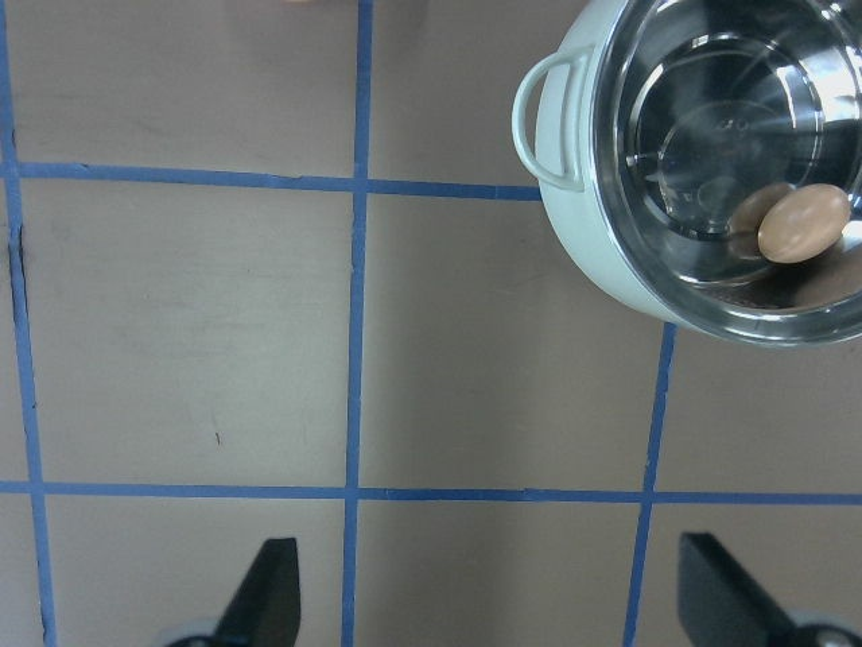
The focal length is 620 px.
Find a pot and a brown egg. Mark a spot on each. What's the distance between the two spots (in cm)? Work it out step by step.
Pot: at (683, 107), depth ≈ 40.4 cm
Brown egg: at (800, 228), depth ≈ 39.2 cm
Offset across the image ≈ 10.6 cm
Depth offset = 40.4 − 39.2 = 1.2 cm
Straight-line distance = √(offset across the image² + depth offset²) = √(10.6² + 1.2²) = 10.7 cm
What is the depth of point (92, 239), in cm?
43.9
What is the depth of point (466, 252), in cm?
45.7
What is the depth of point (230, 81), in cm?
42.3
